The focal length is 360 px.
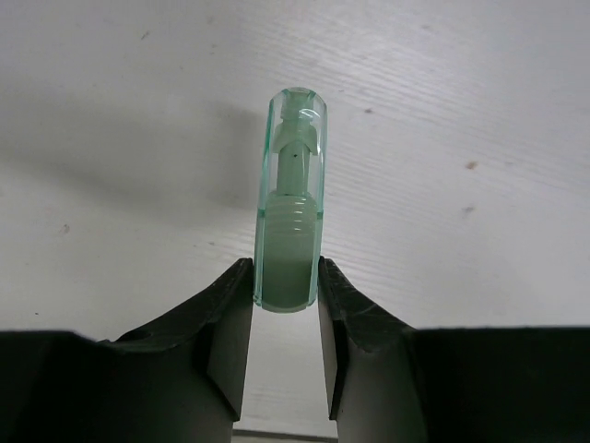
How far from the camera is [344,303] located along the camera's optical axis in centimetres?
9.5

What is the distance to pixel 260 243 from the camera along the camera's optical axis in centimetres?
13.7

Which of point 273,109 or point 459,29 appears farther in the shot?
point 459,29

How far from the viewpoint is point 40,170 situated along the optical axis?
168 mm

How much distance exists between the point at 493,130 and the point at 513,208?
0.052 m

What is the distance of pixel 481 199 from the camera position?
0.214 m

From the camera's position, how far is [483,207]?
21.6 centimetres

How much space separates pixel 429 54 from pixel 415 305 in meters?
0.146

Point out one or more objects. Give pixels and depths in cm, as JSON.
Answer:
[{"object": "desk", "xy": [460, 111], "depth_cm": 19.4}]

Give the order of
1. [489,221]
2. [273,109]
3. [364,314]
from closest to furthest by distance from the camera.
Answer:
[364,314], [273,109], [489,221]

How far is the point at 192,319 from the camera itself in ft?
0.271

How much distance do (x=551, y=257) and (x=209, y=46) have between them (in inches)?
9.64

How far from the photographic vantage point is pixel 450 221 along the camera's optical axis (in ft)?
0.704

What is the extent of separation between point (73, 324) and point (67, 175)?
0.082 metres

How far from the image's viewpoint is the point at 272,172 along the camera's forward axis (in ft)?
0.423

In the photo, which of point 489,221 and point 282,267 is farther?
point 489,221

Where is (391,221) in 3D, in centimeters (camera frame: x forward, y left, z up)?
(20.8, -5.4, 0.3)

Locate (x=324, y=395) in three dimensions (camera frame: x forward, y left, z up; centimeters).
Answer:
(3.0, -0.2, -1.4)
